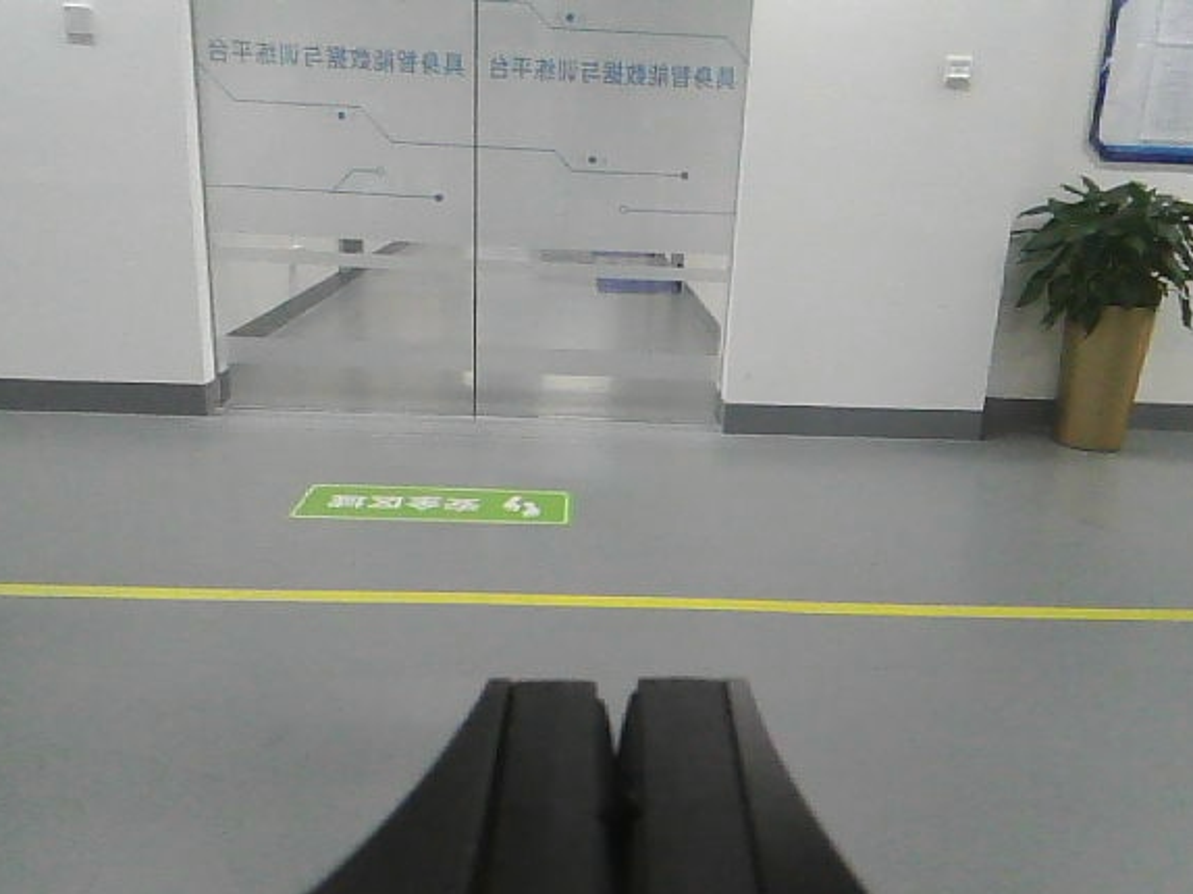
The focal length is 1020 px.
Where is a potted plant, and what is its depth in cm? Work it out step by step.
Pixel: (1112, 250)
Endpoints: (1057, 394), (1142, 186)
Span in pixels = sqrt((1142 - 1057)^2 + (394 - 186)^2) = 225 px
Actual span: about 76.9 cm
Distance from the camera = focal length * actual span / span in pixels = 1020 * 76.9 / 225 = 348.6 cm
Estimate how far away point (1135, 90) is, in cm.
366.7
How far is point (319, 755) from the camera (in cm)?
171.4
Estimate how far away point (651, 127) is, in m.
3.471
